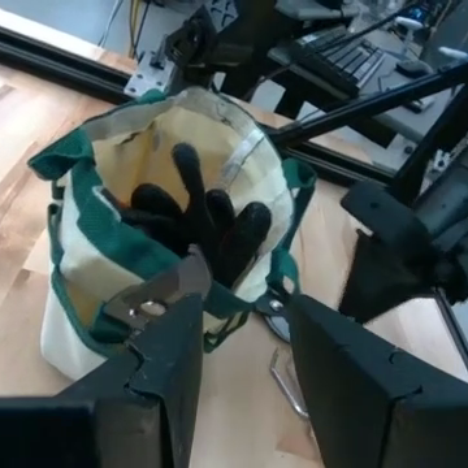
So how far away from us is the bag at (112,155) in this picture? Give it in centimetres.
24.3
left/right + up/down from the gripper axis to the bag
Give it in centimetres. Count right and up as positive.
(-6.7, +1.7)
